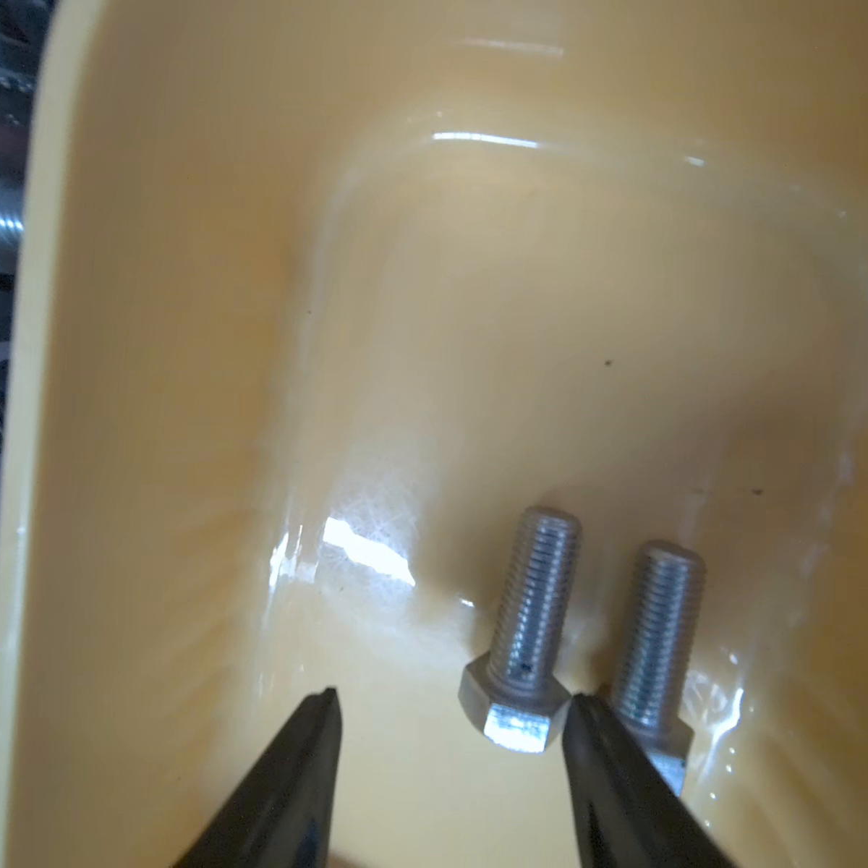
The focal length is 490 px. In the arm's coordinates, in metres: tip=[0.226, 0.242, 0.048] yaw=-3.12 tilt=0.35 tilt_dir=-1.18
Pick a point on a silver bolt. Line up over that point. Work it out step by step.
Silver bolt: at (516, 697)
Where the gripper would land: (469, 615)
Error right in the image ≈ 0.013 m
Error up in the image ≈ -0.008 m
Image right, in the arm's axes = (cos(yaw), sin(yaw)) = (cos(-3.12), sin(-3.12)) = (-1.000, -0.022)
Image up, in the arm's axes = (-sin(yaw), cos(yaw)) = (0.022, -1.000)
Move = error right · image right + error up · image up = 0.013 · (-1.000, -0.022) + (-0.008) · (0.022, -1.000) = (-0.013, 0.008) m
Target = tip + move = (0.226, 0.242) + (-0.013, 0.008) = (0.213, 0.250) m
Distance to move = √((-0.013)² + 0.008²) = 0.015 m
Lined up already (within 0.02 m)? 0.015 < 0.02, so yes
